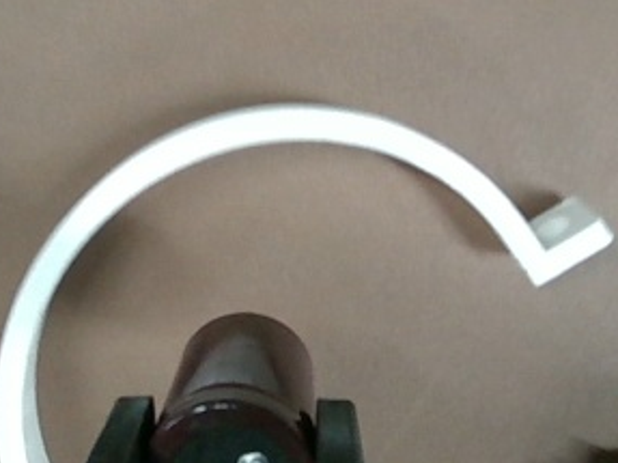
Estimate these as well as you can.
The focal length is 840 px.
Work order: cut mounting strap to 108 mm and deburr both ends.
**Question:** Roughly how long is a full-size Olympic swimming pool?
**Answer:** 50 metres

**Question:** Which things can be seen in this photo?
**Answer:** A curved white strip with a bent end, a dark brown rounded object, two black gripper fingers, a plain brown surface and a bit of something dark at the lower right edge.

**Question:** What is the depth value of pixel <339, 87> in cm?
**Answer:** About 23.5 cm.

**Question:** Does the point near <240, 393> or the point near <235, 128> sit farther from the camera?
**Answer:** I'd go with the point near <235, 128>.

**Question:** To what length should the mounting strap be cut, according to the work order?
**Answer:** 108 mm

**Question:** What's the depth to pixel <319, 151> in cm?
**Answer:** The camera is 23.7 cm from pixel <319, 151>.

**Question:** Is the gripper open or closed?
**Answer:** It is partly open, with its fingers apart on either side of a dark brown object.

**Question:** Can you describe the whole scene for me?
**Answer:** A curved white strip arcs across a plain brown surface, ending in a bent tab on the right. At the bottom, a shiny dark brown rounded object sits between two black gripper fingers. A small part of something dark shows at the lower right edge.

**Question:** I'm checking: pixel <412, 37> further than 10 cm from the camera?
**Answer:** Yes.

